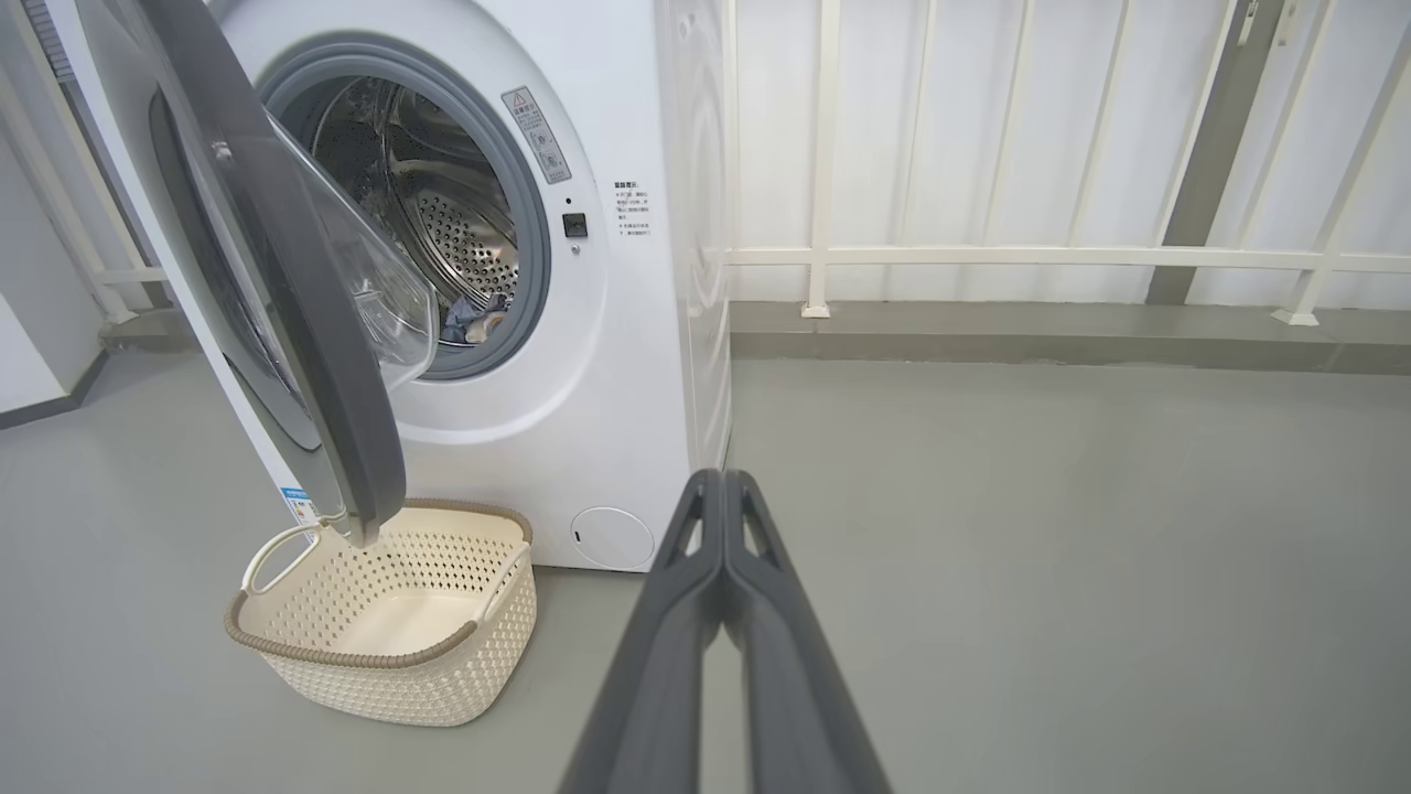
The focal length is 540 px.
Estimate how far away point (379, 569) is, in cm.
67.8
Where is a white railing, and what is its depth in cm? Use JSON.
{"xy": [816, 255], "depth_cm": 118.0}
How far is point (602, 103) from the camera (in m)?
0.428
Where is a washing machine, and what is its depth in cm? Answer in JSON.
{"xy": [335, 100], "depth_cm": 50.5}
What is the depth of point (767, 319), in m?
1.280
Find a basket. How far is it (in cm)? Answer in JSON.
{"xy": [389, 624], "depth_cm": 66.3}
